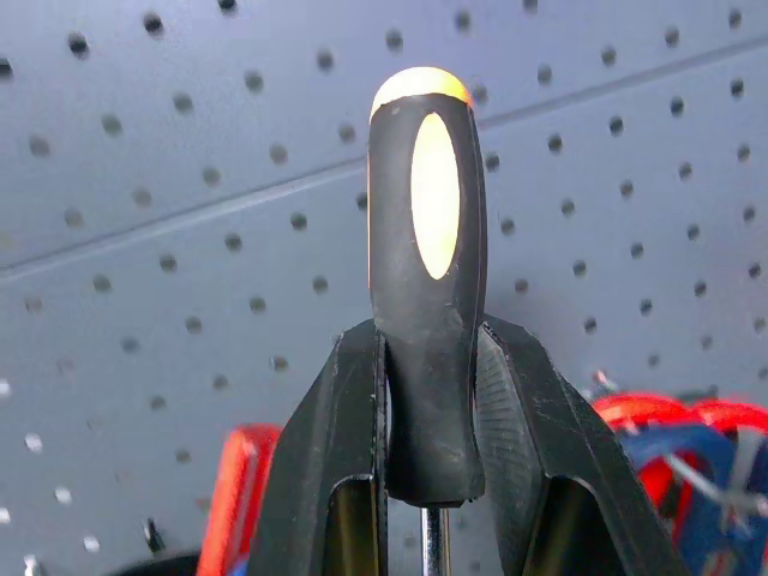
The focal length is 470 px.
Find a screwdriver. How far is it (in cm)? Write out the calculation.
Position in the image: (429, 288)
Edges: (375, 322), (482, 320)
Size in pixels = √((482 − 375)² + (322 − 320)²) = 107 px
Physical size ≈ 2.1 cm
Distance from the camera = focal length × physical size ÷ size in pixels = 470 × 2.1 ÷ 107 = 9.2 cm
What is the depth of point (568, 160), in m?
0.192
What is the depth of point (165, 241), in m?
0.184
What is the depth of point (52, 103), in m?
0.169
